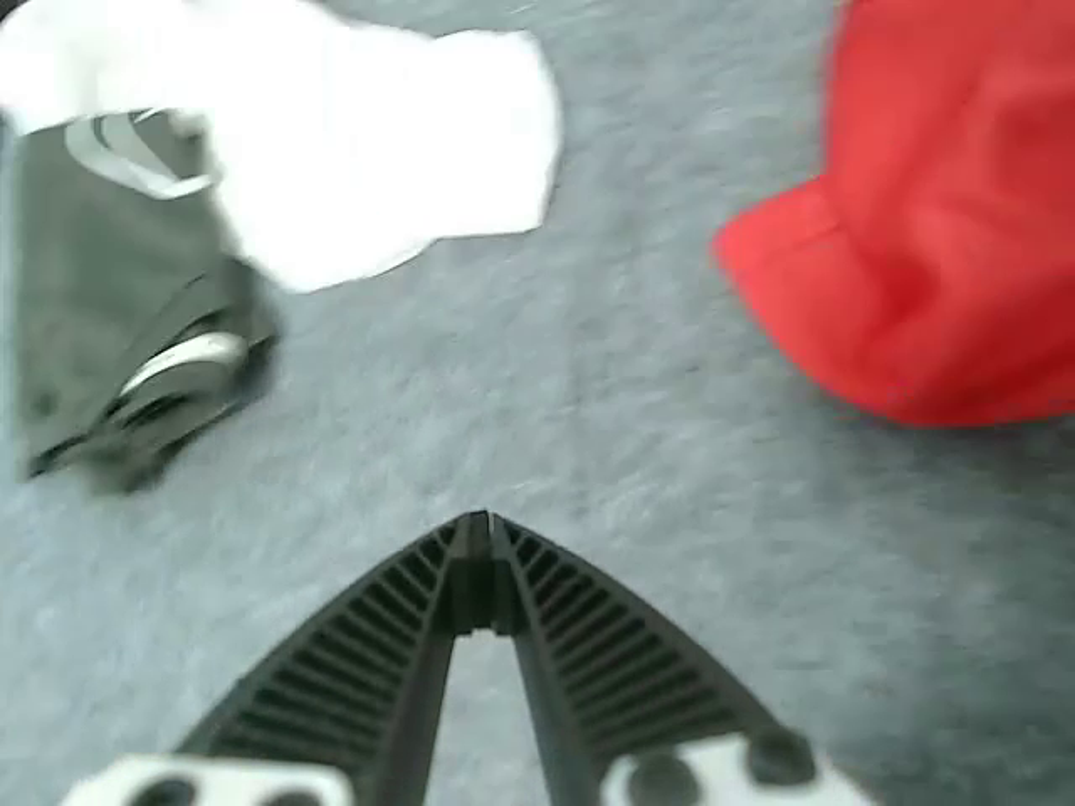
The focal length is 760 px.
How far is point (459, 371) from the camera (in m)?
0.317
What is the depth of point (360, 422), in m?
0.329
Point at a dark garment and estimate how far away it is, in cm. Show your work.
Location: (118, 319)
Edges: (142, 109), (148, 479)
Span in the image = √((148 - 142)² + (479 - 109)²) = 370 px
Actual span ≈ 18.1 cm
Distance = focal length × actual span / span in the image = 760 × 18.1 / 370 = 37.2 cm
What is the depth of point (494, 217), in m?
0.317
